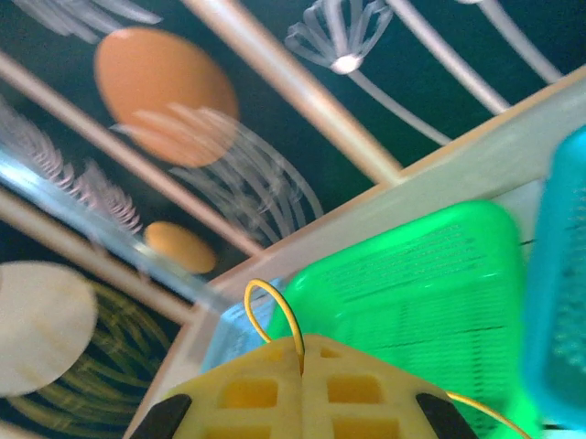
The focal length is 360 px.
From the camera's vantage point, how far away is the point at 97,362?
29.55 inches

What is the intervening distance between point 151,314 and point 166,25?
639 millimetres

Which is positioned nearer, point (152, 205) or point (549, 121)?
point (549, 121)

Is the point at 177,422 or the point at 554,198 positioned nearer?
the point at 177,422

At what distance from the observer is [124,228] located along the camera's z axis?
2.798 ft

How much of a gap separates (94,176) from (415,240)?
0.638 m

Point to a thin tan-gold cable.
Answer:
(291,318)

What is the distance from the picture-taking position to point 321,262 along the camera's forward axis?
1.836 ft

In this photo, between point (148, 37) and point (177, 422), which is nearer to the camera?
point (177, 422)

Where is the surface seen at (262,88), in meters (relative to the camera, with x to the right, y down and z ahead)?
(-0.041, -0.182, 0.485)

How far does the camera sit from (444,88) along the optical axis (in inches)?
16.45

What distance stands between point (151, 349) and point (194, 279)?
19.2cm

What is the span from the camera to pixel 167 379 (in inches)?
32.33

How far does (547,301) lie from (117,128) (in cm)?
64.2

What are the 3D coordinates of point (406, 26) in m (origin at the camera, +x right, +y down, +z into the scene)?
(0.122, -0.210, 0.382)

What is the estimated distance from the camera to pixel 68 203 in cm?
81.3

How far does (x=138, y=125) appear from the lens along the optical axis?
23.63 inches

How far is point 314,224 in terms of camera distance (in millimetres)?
650
